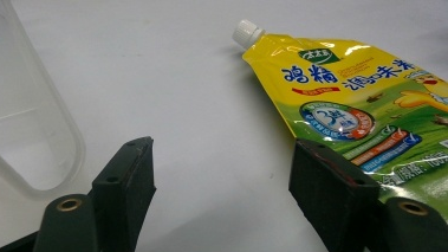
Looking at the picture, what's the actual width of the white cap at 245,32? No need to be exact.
0.02 meters.

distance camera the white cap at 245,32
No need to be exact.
0.22 meters.

